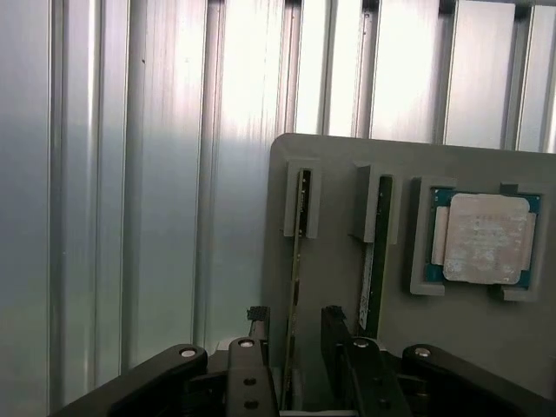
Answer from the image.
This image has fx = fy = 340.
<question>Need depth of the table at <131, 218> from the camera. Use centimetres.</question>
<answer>18.4cm</answer>
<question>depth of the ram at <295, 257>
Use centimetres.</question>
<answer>15.7cm</answer>
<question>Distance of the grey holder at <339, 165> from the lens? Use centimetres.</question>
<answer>17.5cm</answer>
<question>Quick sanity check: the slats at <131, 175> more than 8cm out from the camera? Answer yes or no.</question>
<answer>yes</answer>
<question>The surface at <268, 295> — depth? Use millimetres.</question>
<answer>180mm</answer>
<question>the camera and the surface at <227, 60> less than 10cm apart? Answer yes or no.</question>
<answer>no</answer>
